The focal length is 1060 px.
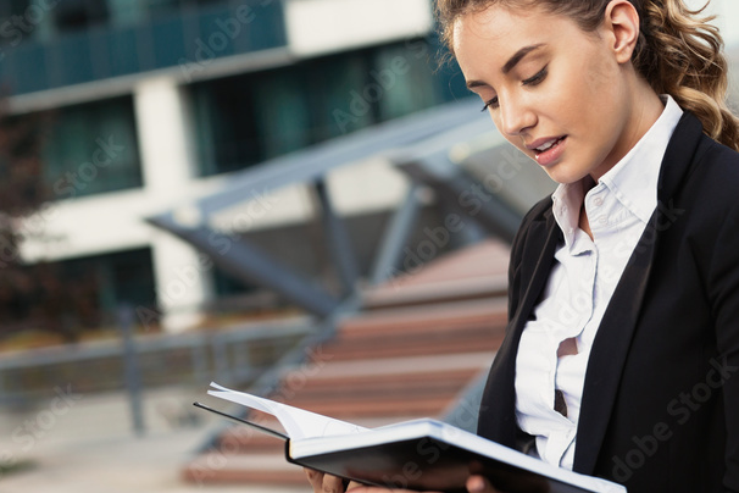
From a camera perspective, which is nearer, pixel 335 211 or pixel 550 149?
pixel 550 149

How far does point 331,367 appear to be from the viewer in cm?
798

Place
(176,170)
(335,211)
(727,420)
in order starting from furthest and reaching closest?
(176,170)
(335,211)
(727,420)

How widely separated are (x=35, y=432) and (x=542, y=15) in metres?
11.1

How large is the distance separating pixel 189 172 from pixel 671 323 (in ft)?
74.6

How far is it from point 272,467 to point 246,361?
227 inches

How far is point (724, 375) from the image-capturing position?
1376mm

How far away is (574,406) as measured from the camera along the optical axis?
1622 mm

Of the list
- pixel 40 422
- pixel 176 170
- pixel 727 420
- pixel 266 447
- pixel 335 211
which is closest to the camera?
pixel 727 420

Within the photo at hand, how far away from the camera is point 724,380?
1375mm

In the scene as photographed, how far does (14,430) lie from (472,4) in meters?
11.9

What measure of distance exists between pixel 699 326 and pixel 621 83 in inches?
15.4

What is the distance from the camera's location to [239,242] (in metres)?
7.96

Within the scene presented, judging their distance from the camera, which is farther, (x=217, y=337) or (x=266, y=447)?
(x=217, y=337)

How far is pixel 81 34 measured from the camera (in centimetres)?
2302

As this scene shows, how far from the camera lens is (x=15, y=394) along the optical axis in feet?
45.9

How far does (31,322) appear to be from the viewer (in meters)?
9.78

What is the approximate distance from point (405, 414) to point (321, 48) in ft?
52.9

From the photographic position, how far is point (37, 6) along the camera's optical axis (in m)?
23.5

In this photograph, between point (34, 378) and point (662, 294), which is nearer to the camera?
point (662, 294)

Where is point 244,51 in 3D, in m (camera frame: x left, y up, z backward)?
(2.63, 4.10, -22.36)

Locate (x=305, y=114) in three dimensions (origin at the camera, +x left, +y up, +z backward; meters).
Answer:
(1.41, 2.91, -23.44)

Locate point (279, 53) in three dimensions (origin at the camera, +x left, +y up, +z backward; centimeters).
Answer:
(188, 405, -2230)
